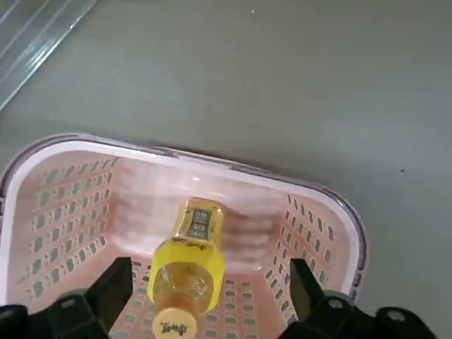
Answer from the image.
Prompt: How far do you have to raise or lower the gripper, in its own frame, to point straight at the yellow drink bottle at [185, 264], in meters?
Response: down 0.028

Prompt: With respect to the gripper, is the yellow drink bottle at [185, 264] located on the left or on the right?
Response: left

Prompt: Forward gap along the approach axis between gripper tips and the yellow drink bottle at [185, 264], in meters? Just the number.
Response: 0.055

